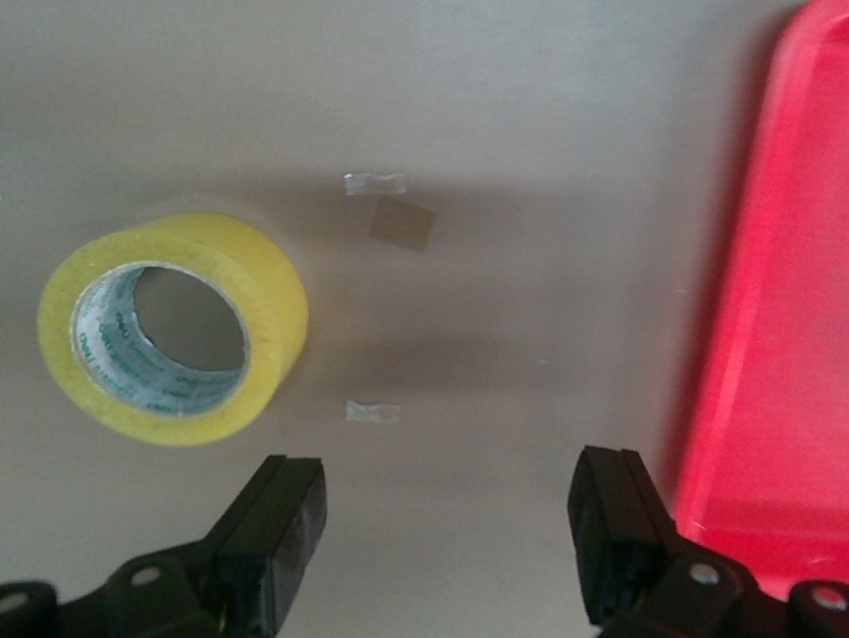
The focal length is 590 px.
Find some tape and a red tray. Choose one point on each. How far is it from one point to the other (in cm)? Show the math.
Tape: pixel (157, 399), depth ≈ 28.7 cm
Red tray: pixel (829, 463), depth ≈ 35.2 cm
Difference in the image plane ≈ 37.2 cm
Depth difference = 35.2 − 28.7 = 6.5 cm
Total distance = √(difference in the image plane² + depth difference²) = √(37.2² + 6.5²) = 37.8 cm
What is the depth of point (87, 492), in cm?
34.4
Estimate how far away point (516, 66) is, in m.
0.287
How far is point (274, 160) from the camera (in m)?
0.296
